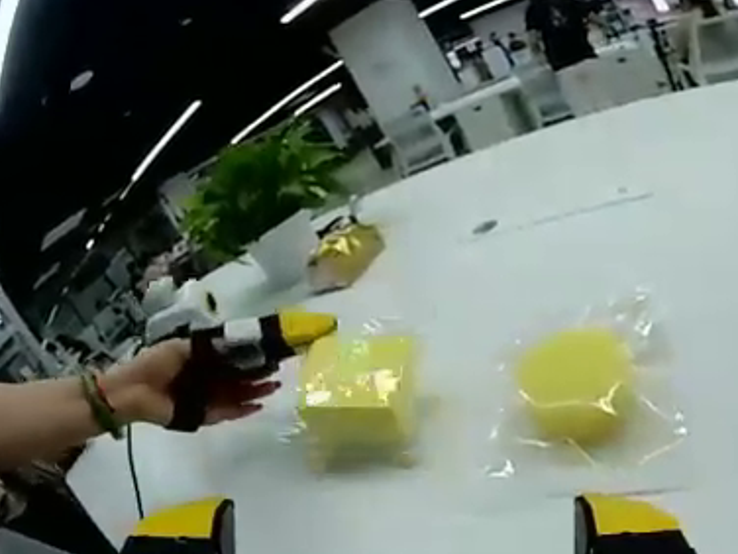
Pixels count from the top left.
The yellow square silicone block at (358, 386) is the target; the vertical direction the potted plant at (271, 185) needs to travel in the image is down.
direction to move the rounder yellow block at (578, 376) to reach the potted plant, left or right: left
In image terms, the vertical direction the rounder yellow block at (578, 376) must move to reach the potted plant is up.
